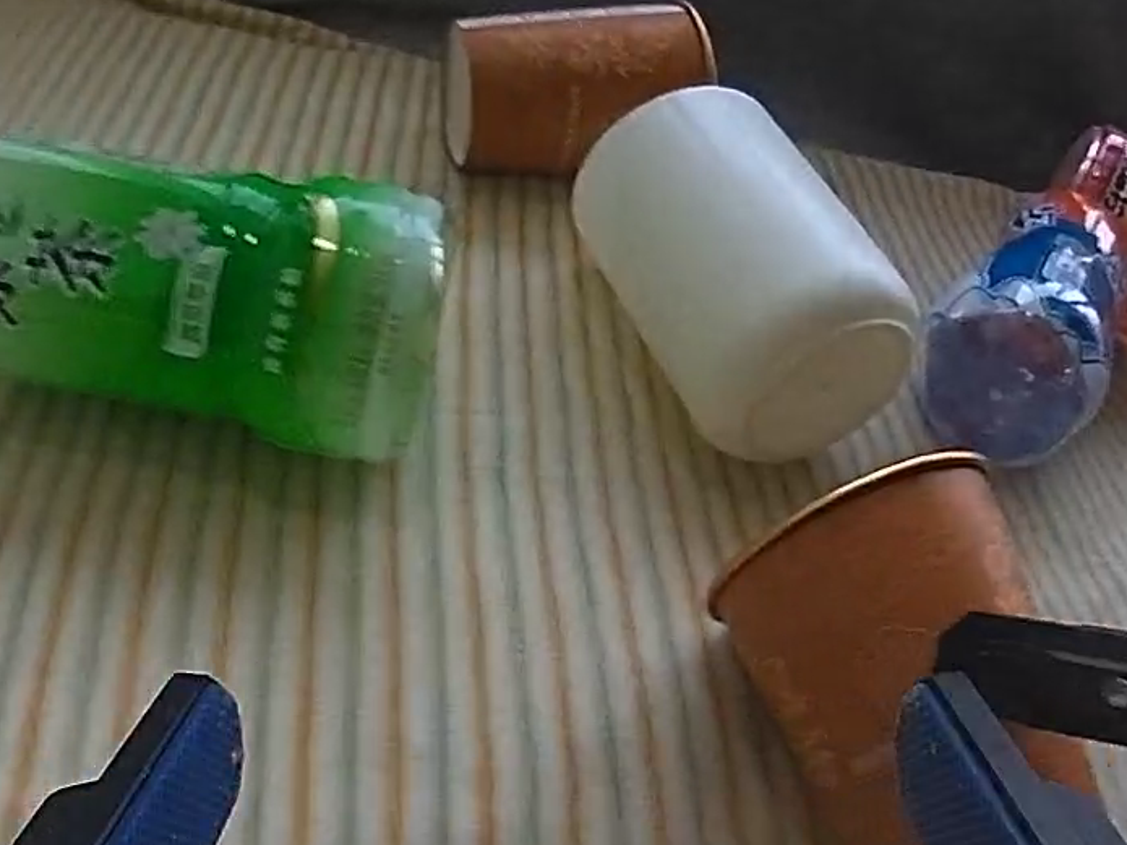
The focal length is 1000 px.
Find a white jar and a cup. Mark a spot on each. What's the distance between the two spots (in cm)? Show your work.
White jar: at (764, 302), depth ≈ 24.7 cm
Cup: at (835, 610), depth ≈ 18.9 cm
Offset across the image ≈ 6.7 cm
Depth offset = 24.7 - 18.9 = 5.8 cm
Distance = sqrt(offset across the image^2 + depth offset^2) = sqrt(6.7^2 + 5.8^2) = 8.9 cm
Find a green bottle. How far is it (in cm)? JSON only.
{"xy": [286, 310], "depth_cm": 20.2}
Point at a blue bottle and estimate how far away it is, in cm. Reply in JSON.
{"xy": [1025, 331], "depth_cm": 28.5}
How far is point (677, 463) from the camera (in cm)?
27.8
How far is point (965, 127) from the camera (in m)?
0.509
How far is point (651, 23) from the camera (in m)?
0.327
